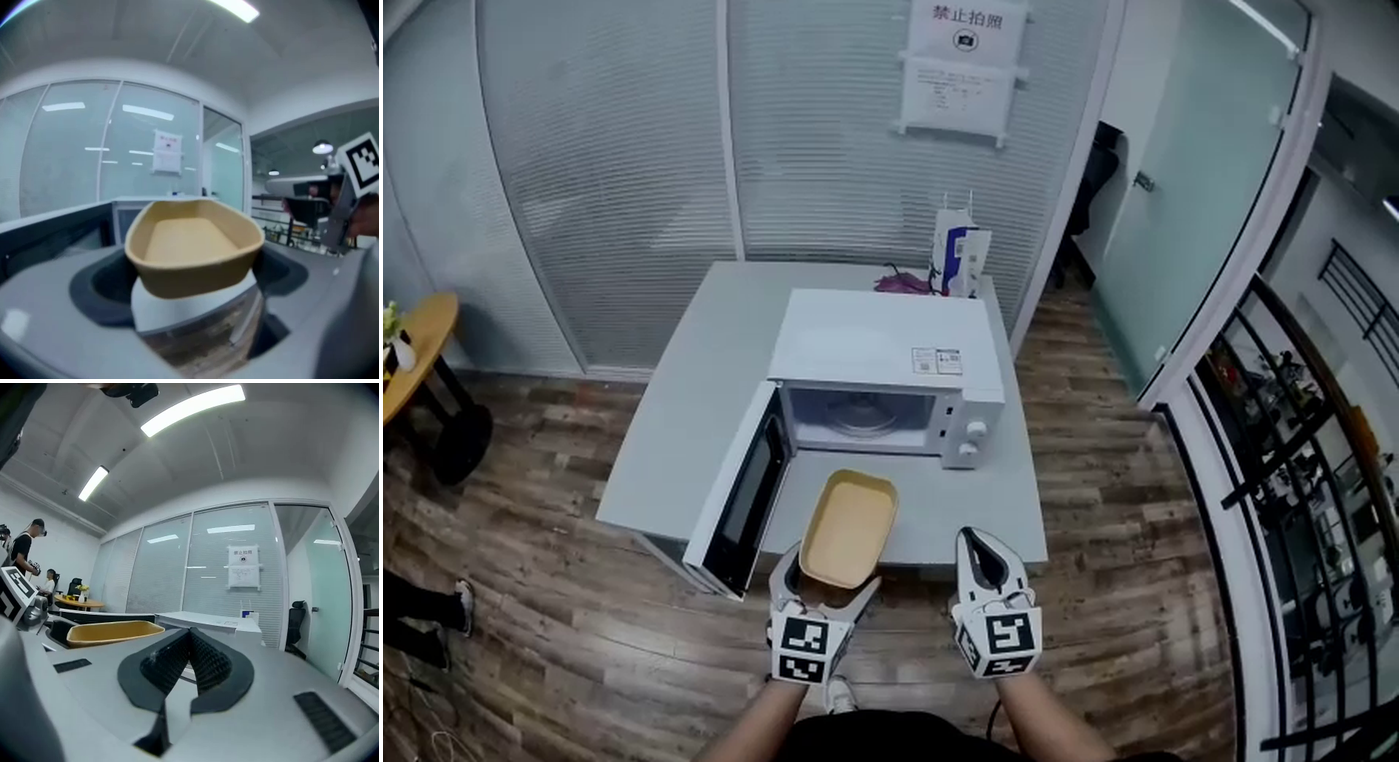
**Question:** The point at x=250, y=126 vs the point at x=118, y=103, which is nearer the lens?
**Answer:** point at x=118, y=103

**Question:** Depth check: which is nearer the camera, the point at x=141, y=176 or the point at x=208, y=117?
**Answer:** point at x=141, y=176

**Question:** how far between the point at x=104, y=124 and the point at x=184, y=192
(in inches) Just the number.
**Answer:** 44.4

